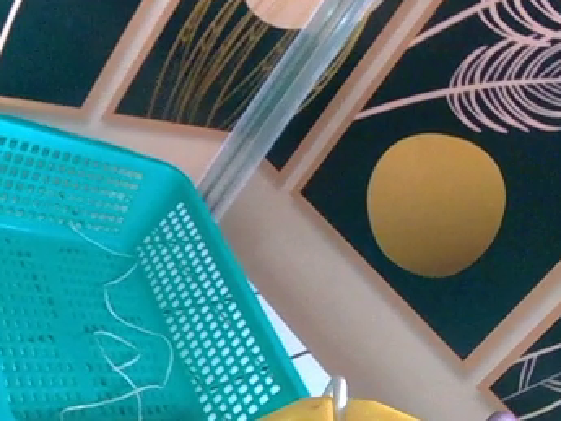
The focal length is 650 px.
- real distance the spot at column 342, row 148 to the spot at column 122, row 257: 317 millimeters
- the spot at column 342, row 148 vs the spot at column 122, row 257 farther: the spot at column 342, row 148
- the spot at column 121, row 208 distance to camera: 714 millimeters
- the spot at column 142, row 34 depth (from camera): 673 millimeters
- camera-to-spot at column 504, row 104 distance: 729 millimeters
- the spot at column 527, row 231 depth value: 717 millimeters
